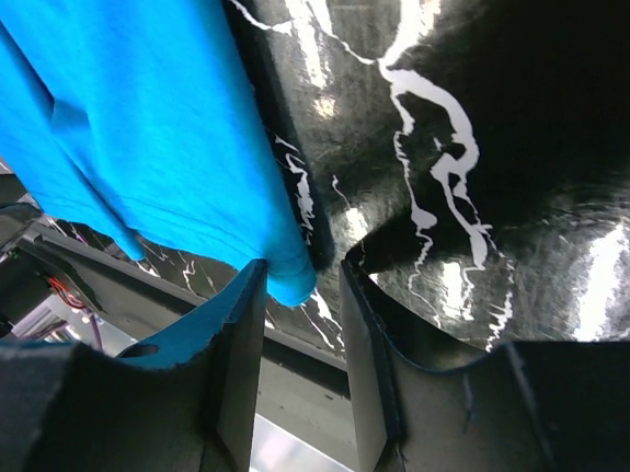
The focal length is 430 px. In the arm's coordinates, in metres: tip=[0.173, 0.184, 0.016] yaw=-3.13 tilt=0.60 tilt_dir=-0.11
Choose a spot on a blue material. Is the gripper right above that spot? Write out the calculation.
Blue material: at (99, 75)
Spot straight below the gripper: (305, 264)
Error right in the picture: about -0.074 m
Error up in the picture: about 0.054 m
Picture right, in the arm's axes = (cos(yaw), sin(yaw)) = (cos(-3.13), sin(-3.13)) = (-1.000, -0.012)
Picture up, in the arm's axes = (-sin(yaw), cos(yaw)) = (0.012, -1.000)
Move = error right * picture right + error up * picture up = -0.074 * (-1.000, -0.012) + 0.054 * (0.012, -1.000) = (0.075, -0.053) m
Goal = tip + move = (0.173, 0.184) + (0.075, -0.053) = (0.248, 0.131) m
Distance to move = sqrt(0.075^2 + (-0.053)^2) = 0.092 m
Lined up (within 0.02 m)? 0.092 >= 0.02, so no
